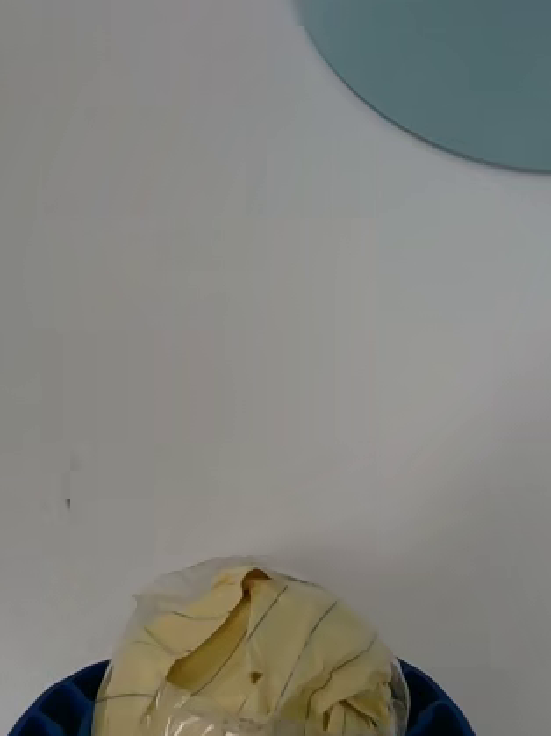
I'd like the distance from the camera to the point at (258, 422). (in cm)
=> ~17.6 cm
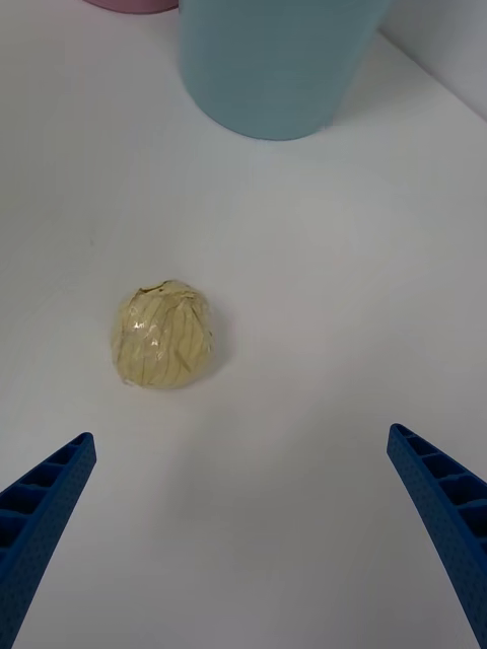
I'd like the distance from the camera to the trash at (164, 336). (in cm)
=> ~21.9 cm
